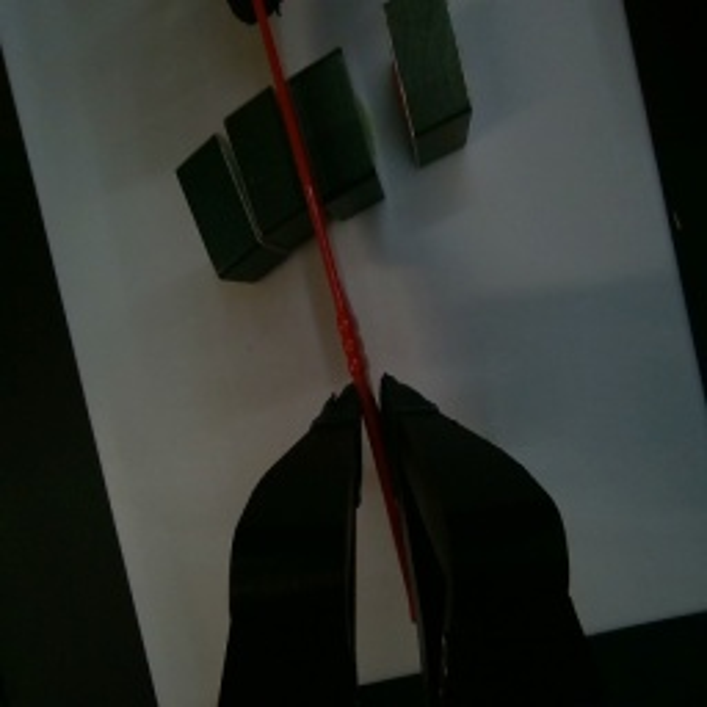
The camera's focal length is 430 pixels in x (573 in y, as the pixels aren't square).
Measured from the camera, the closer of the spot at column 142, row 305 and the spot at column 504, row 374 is the spot at column 504, row 374.
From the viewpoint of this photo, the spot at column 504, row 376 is one hundred eighty millimetres away.
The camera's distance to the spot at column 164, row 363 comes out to two hundred nine millimetres.
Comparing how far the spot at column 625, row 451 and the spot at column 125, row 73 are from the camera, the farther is the spot at column 125, row 73.
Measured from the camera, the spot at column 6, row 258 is two hundred twenty-five millimetres away.
